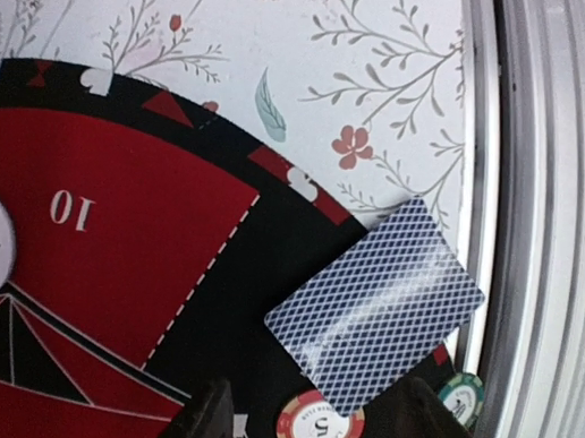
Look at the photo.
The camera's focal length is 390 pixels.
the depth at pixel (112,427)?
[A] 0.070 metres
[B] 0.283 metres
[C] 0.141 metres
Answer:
[C] 0.141 metres
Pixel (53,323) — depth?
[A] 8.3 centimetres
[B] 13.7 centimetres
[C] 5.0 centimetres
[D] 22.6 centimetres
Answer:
[B] 13.7 centimetres
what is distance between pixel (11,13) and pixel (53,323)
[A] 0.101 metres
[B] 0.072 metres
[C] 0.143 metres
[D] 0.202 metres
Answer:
[C] 0.143 metres
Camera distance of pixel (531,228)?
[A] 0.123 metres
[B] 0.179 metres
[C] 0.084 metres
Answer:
[B] 0.179 metres
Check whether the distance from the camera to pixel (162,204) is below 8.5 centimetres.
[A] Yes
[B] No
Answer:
[B] No
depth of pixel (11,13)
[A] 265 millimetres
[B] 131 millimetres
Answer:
[B] 131 millimetres
